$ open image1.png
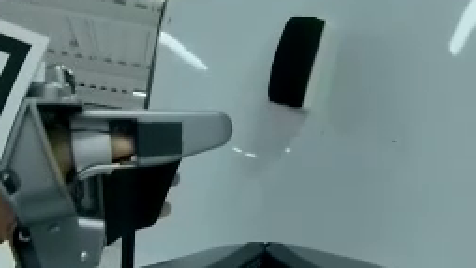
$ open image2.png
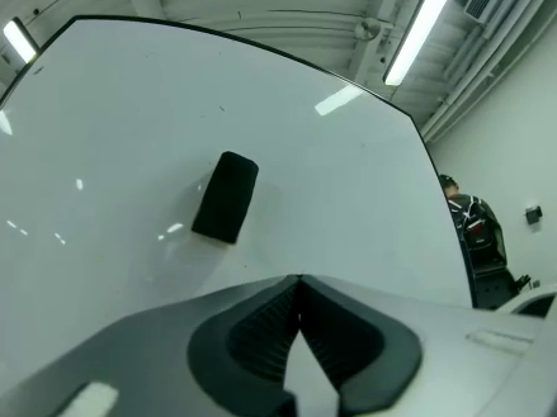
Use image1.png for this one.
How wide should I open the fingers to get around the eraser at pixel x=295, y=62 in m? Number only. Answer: 0.073
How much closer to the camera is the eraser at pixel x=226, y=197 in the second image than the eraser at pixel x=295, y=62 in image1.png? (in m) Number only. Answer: 0.116
